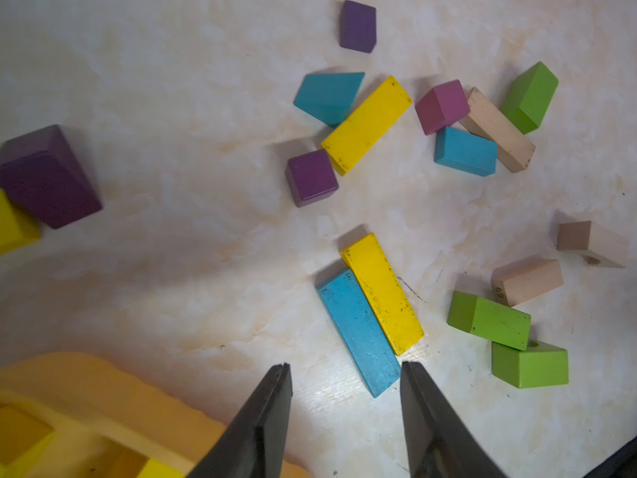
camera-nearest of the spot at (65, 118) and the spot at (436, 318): the spot at (65, 118)
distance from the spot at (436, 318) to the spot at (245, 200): 188 millimetres
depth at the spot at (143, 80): 197 millimetres
